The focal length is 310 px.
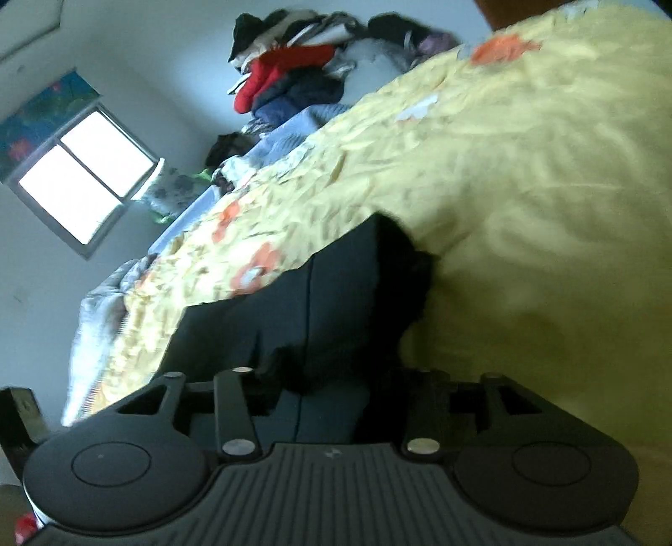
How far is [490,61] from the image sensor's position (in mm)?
274

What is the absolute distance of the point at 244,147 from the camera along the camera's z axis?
2613 millimetres

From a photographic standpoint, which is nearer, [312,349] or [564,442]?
[564,442]

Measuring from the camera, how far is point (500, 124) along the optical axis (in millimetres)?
202

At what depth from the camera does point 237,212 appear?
609mm

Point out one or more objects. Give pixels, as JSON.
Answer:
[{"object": "pants", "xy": [336, 294]}, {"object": "window", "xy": [80, 177]}]

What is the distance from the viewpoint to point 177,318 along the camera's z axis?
1.538ft

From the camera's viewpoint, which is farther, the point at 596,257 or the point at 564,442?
the point at 596,257

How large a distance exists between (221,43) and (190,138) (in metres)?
1.041

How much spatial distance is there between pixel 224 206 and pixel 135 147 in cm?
238.6

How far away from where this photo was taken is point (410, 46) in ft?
4.837

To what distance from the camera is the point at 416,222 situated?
209mm

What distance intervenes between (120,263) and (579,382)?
8.467 ft

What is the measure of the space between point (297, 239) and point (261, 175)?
0.420m

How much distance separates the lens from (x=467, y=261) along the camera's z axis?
0.159 m

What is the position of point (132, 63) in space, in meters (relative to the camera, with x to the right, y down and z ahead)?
(-2.006, -2.176, 2.052)

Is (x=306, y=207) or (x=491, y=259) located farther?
(x=306, y=207)

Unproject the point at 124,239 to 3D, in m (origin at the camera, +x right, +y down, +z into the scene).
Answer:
(-1.645, -0.335, 2.057)
